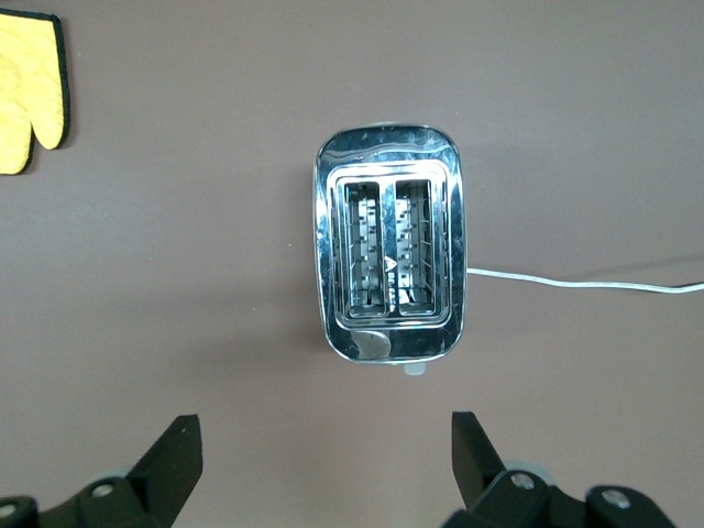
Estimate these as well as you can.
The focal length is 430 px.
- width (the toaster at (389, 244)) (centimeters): 15.5
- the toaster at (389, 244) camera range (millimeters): 436
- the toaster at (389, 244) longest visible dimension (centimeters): 24.7
